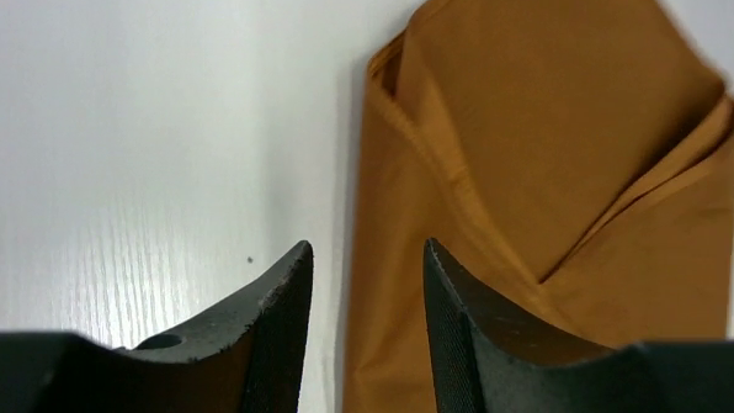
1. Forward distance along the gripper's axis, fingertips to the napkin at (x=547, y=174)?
around 10.2 cm
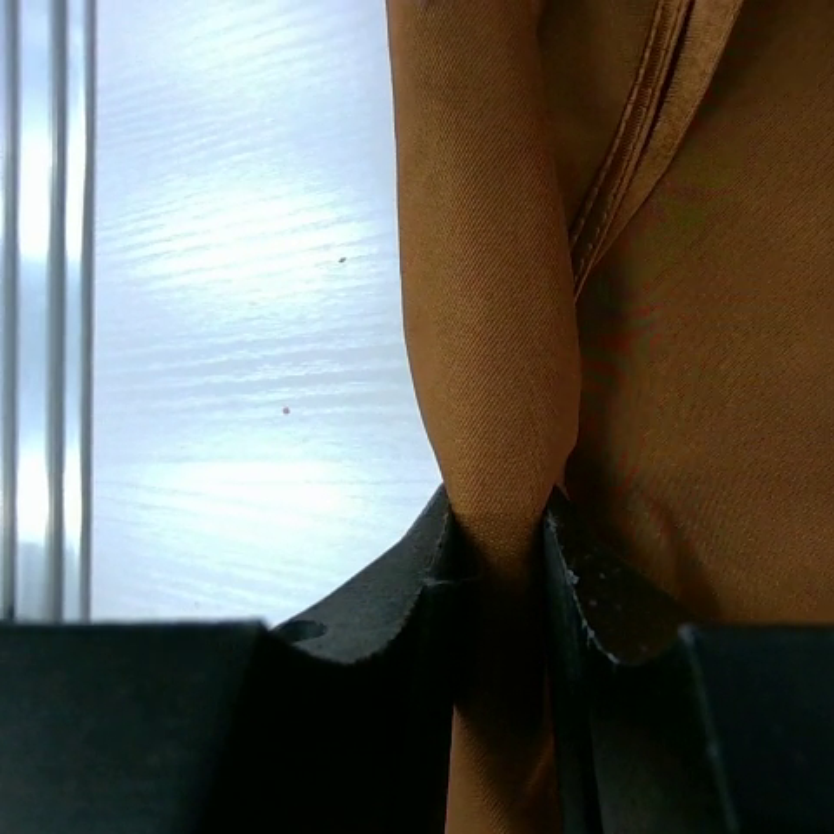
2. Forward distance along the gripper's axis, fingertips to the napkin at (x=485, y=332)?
around 1.0 cm
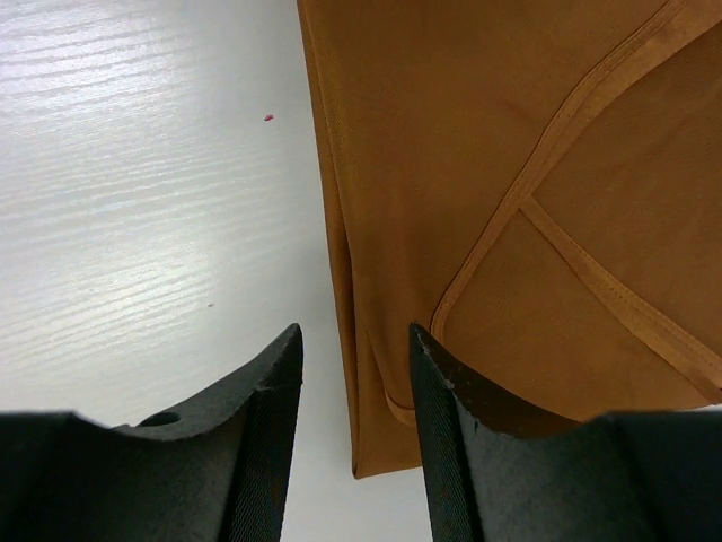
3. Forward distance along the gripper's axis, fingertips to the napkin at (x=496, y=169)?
around 8.6 cm
